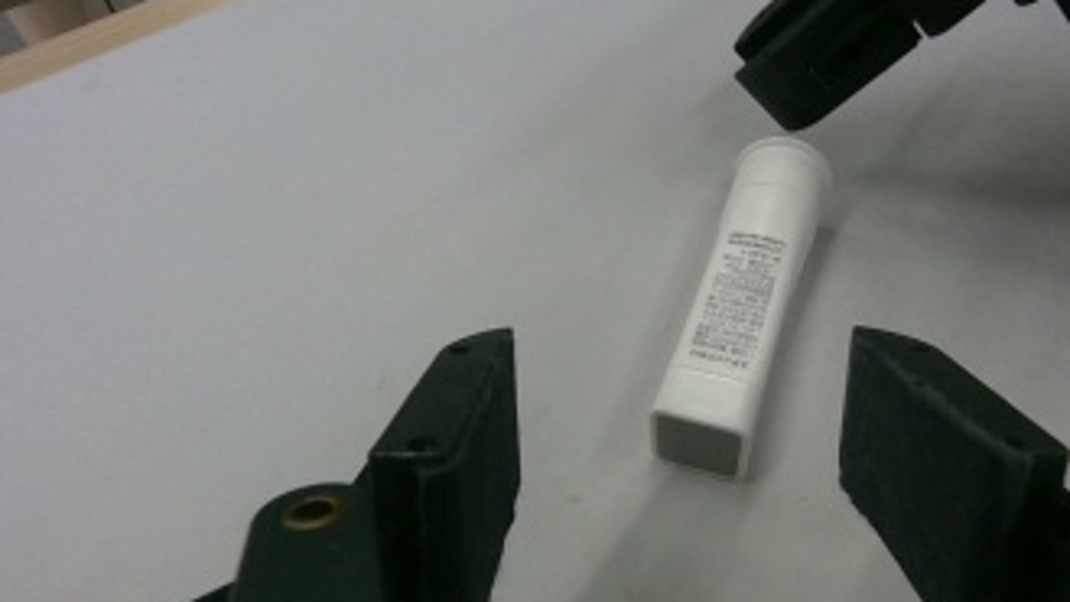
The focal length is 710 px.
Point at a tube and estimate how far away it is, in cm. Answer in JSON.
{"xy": [746, 307], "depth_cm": 15.5}
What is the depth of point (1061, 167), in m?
0.215
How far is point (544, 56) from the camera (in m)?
0.276
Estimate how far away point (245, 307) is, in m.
0.189
